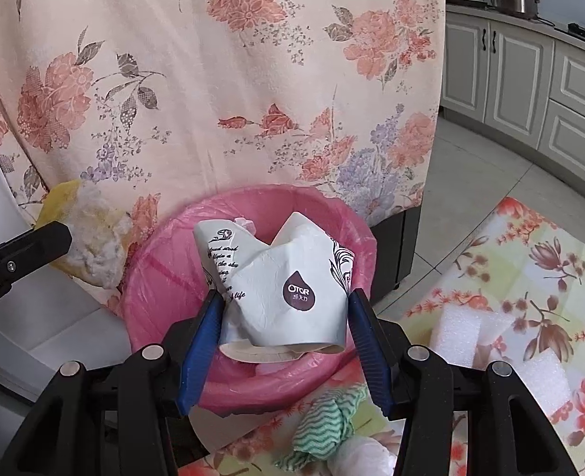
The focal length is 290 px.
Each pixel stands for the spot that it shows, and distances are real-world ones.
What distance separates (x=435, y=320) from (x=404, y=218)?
0.471 m

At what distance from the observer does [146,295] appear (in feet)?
0.927

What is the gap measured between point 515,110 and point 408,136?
4.217 ft

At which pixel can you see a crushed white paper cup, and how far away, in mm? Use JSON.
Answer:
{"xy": [284, 287], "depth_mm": 101}

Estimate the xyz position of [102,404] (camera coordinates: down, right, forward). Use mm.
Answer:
(49, -54, 61)

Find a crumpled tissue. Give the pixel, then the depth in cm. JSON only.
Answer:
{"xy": [365, 467], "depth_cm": 14.6}

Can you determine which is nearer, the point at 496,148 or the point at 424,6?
the point at 424,6

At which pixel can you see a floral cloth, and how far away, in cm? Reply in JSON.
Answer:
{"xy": [213, 55], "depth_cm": 27.0}

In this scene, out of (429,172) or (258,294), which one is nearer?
(258,294)

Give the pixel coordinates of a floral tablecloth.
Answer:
[568,291]

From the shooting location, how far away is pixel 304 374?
0.188m

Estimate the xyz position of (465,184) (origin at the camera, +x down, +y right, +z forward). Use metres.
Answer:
(-0.253, 0.850, 1.235)

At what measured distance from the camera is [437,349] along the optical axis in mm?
193

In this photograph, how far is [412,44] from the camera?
1.239 feet

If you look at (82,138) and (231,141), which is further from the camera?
(231,141)

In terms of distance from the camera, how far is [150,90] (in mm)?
261

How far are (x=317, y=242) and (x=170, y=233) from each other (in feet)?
0.823

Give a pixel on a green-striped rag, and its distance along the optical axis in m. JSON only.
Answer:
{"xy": [327, 429], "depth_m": 0.183}

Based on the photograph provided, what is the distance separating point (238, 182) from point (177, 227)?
0.359 feet

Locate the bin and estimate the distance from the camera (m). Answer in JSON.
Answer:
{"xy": [161, 287], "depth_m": 0.316}

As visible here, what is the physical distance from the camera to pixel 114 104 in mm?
243

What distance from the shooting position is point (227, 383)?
0.185 meters

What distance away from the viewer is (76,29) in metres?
0.167
